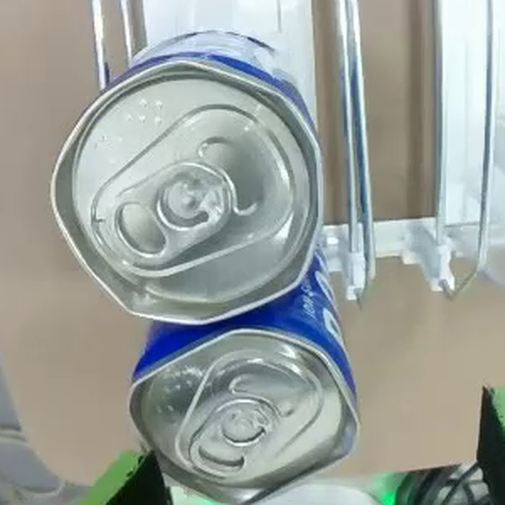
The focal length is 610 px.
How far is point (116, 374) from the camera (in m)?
0.293
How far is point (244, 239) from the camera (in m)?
0.114
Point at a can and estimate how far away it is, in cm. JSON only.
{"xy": [189, 174], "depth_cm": 10.8}
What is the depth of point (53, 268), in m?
0.267
